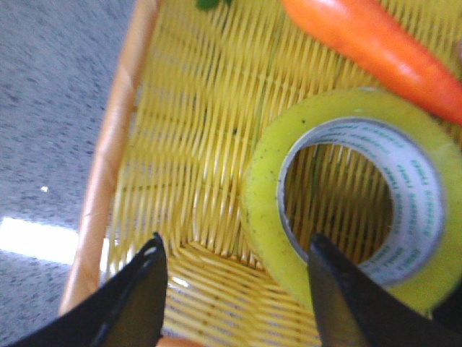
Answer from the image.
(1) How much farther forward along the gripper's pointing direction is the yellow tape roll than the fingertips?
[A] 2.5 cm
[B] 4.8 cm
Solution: [B]
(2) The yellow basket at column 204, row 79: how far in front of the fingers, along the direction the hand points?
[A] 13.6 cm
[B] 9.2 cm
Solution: [A]
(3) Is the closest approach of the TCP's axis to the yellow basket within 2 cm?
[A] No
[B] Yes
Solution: [A]
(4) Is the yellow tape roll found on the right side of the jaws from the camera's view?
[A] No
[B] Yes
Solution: [B]
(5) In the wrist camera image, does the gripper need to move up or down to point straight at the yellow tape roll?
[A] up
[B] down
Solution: [B]
